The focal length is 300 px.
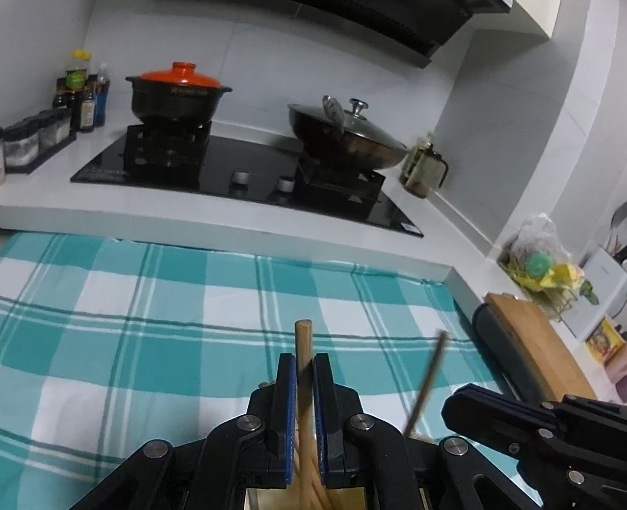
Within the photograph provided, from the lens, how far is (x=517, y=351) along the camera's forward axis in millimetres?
420

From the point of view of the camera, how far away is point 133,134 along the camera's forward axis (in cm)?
53.7

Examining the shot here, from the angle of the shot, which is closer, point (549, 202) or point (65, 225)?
point (65, 225)

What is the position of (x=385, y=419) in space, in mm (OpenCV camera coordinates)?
(89, 194, 316)

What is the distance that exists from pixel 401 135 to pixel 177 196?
86.0 centimetres

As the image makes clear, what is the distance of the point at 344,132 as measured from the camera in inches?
22.98

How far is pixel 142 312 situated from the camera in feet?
1.07

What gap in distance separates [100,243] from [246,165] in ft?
1.28

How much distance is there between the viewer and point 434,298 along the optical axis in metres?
0.59

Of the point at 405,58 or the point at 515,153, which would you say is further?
the point at 405,58

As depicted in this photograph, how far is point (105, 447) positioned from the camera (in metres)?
0.18

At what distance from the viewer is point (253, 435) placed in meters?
0.07

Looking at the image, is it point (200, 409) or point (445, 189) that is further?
point (445, 189)

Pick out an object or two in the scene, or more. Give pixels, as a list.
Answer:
- chopstick (303, 341)

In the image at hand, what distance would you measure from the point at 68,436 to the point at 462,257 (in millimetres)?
806

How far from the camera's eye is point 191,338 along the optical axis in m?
0.32

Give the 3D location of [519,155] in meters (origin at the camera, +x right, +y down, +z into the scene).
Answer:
(0.580, -0.296, 0.679)

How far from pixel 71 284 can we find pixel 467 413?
443 millimetres
